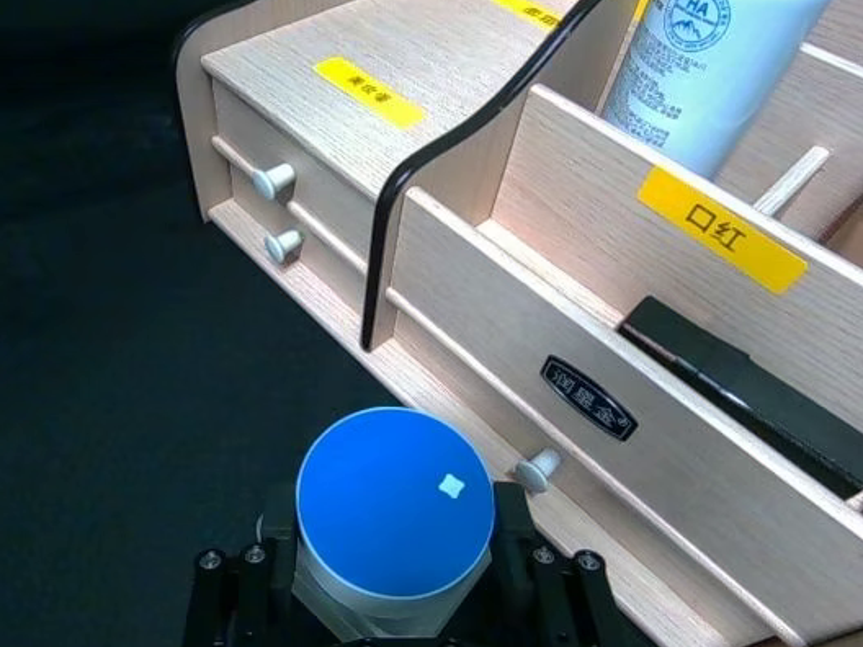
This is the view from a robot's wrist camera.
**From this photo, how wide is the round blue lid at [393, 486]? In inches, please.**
1.9 inches.

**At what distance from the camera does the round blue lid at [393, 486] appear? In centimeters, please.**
15.9 centimeters.

